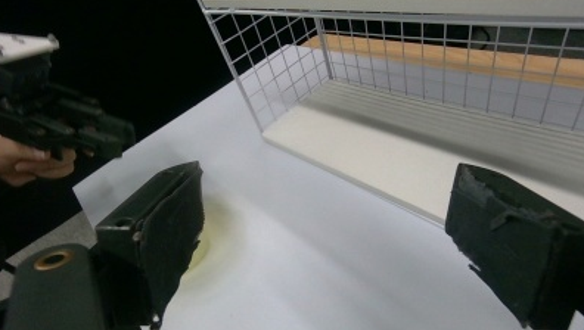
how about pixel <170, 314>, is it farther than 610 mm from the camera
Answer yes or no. no
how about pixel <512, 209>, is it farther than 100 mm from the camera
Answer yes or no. no
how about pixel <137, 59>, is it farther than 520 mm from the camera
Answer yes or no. yes
